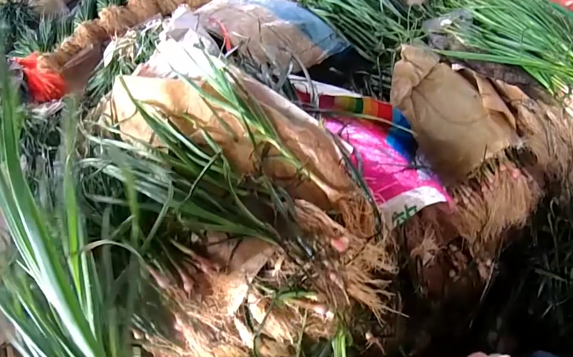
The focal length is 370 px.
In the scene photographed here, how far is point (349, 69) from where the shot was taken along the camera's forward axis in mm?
879

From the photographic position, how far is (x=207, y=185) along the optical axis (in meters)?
0.49

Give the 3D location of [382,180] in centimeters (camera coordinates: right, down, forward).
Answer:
(13.9, 0.1, 53.5)

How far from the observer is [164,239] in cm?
51.4

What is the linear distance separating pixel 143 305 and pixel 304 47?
729 millimetres

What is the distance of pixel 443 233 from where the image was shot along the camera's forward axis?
2.112 feet

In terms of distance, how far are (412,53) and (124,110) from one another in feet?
1.98

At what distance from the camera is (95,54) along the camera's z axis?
5.417 feet

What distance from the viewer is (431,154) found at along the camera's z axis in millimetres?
677

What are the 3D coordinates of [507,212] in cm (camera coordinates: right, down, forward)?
(42.4, 5.0, 62.7)

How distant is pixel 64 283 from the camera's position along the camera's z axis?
213mm

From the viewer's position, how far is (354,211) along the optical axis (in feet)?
1.59

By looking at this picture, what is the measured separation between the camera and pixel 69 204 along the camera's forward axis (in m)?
0.35

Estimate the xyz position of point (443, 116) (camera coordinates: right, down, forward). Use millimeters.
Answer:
(307, -132, 688)

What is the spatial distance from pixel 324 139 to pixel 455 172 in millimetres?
309
